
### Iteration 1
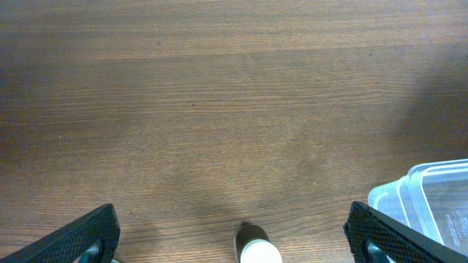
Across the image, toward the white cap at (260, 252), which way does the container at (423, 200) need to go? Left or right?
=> left

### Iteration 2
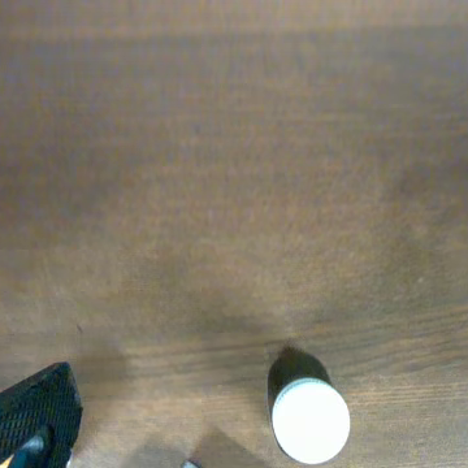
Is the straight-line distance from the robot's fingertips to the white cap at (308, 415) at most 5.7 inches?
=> yes
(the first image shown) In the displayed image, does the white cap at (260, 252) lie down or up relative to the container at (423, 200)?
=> down
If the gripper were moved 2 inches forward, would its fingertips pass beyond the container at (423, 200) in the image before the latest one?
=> no
